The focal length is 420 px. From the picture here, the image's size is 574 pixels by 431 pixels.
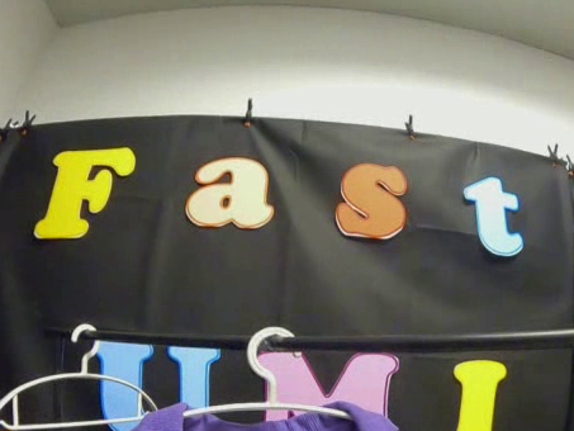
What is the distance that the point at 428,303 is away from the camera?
0.962 meters

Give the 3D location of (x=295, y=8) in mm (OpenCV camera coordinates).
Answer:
(17, -1331, 1992)

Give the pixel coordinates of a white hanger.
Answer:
(271, 405)

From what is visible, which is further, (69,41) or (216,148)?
(69,41)

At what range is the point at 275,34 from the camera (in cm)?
183.7

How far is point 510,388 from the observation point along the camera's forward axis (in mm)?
848

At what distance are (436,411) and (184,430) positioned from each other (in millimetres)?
708

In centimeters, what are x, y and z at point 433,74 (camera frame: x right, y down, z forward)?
(69.0, -82.6, 181.1)

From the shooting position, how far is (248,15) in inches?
75.43

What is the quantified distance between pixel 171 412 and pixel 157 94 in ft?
5.064

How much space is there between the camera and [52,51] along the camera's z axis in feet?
5.741

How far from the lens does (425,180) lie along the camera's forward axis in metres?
1.147

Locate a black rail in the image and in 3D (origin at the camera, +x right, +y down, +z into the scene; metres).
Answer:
(523, 339), at (0.215, 0.119, 0.305)

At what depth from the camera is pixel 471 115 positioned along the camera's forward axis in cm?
169.5

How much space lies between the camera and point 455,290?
984 mm

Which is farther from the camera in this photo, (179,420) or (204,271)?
(204,271)

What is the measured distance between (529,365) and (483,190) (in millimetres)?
610

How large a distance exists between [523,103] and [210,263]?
1.852 m
